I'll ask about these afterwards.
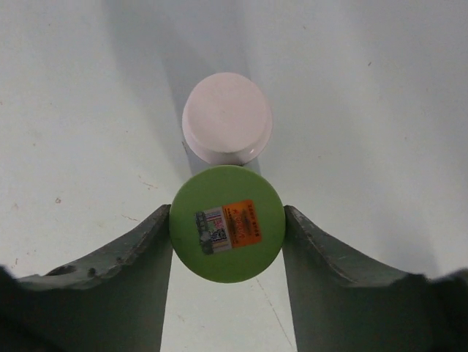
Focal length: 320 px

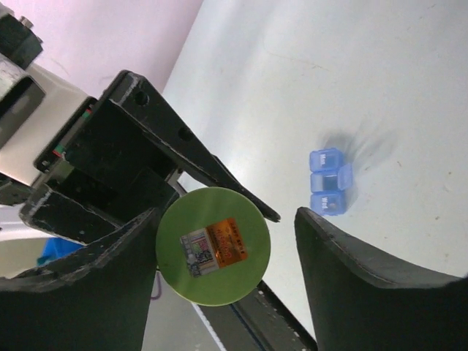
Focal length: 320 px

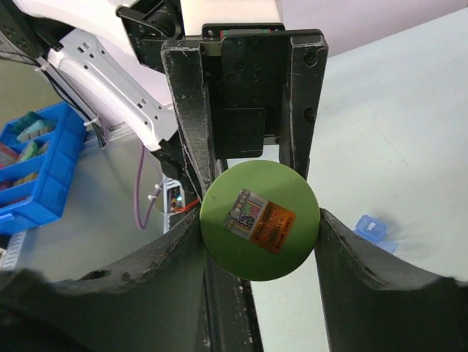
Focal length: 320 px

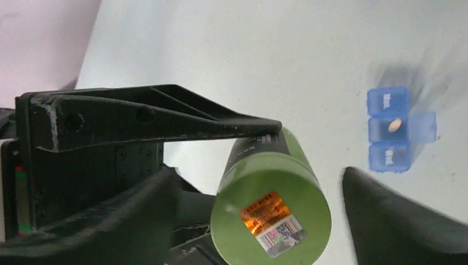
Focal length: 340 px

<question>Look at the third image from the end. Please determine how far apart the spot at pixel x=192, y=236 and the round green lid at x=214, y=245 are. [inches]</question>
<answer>0.4in</answer>
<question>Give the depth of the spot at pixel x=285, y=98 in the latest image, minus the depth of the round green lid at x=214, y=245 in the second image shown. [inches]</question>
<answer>11.4in</answer>
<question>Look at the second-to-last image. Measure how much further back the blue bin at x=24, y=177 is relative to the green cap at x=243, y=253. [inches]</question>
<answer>27.1in</answer>
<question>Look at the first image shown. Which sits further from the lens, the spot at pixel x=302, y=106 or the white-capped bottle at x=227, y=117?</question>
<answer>The spot at pixel x=302, y=106</answer>
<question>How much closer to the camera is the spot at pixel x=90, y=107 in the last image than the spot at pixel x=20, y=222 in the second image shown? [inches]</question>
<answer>11.8in</answer>
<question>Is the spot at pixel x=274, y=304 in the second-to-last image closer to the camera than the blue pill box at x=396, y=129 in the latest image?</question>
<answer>No</answer>
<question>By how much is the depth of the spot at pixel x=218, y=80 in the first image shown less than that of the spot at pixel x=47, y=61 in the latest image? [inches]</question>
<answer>21.0in</answer>
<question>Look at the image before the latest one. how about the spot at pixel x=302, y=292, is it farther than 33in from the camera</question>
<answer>No</answer>
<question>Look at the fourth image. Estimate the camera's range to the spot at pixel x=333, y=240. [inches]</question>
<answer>14.9in</answer>
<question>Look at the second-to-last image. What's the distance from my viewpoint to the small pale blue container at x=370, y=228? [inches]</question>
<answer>17.7in</answer>
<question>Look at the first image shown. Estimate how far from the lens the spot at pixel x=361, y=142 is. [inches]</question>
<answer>9.3in</answer>
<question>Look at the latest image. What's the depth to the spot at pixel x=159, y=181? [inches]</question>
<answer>5.0in</answer>
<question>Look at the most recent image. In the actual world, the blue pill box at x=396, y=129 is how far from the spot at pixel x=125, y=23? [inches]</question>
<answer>19.3in</answer>
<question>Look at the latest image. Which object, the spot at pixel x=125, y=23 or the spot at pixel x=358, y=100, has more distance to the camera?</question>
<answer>The spot at pixel x=125, y=23</answer>
